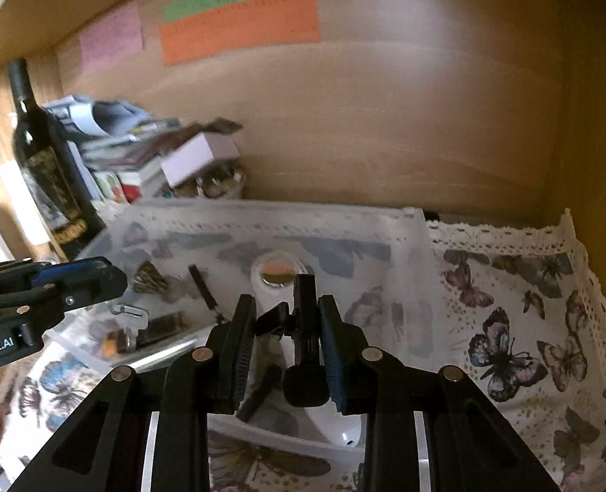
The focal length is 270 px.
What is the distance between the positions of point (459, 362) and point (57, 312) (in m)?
0.247

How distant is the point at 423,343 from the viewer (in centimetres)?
17.7

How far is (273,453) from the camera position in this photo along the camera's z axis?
124 millimetres

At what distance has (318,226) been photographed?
0.282 metres

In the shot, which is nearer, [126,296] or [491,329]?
[491,329]

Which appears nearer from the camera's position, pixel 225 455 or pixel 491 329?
pixel 225 455

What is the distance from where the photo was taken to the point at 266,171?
1.119ft

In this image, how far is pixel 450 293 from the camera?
0.208 metres

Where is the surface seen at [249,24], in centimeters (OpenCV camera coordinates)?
(-5.5, -24.6, 22.0)

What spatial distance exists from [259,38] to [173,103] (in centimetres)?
14.9

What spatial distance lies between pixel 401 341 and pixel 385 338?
1.2cm

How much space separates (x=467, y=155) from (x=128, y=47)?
0.473 metres

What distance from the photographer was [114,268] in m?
0.124

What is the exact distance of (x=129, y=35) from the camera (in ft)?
0.738

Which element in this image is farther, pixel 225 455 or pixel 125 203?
pixel 125 203

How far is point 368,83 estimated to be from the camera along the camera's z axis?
0.248 m

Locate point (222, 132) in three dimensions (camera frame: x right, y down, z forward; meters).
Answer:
(-0.096, -0.138, 0.297)

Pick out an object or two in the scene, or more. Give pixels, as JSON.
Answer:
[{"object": "clear plastic box", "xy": [416, 229]}, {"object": "butterfly-print cloth", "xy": [510, 342]}]
